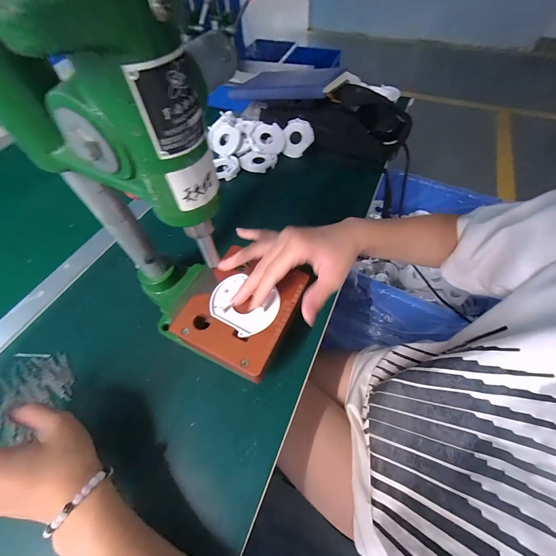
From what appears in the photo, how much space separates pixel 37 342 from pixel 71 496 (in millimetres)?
206

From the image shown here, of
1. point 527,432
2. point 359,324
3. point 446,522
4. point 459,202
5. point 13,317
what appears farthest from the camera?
point 459,202

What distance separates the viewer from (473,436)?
0.226 m

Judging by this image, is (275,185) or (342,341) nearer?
(275,185)

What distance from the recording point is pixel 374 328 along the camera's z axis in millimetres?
633

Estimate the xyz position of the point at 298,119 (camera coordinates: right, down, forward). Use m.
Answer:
(0.039, -0.307, 0.487)

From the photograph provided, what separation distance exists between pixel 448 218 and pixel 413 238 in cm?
6.8

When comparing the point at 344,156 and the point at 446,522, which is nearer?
the point at 446,522

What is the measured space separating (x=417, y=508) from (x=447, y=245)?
0.906 ft

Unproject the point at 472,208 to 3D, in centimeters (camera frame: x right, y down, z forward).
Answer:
(55.4, -19.9, 71.8)

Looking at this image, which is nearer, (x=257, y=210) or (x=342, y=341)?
(x=257, y=210)

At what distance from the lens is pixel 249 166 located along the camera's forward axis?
46.9 centimetres

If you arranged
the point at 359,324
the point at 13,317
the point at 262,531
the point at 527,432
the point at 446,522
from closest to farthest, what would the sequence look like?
1. the point at 527,432
2. the point at 446,522
3. the point at 13,317
4. the point at 262,531
5. the point at 359,324

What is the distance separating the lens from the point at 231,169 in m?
0.470

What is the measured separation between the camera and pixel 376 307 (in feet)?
1.953

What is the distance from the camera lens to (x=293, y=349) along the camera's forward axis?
0.973 feet

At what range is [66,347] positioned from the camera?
0.308 metres

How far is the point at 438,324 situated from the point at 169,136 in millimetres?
583

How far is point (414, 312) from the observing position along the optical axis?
0.531 metres

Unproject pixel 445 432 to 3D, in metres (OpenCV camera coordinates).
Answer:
(0.166, 0.152, 0.248)

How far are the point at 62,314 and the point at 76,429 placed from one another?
18.2 cm

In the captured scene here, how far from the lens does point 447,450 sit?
0.240 m

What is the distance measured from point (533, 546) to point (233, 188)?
0.525m
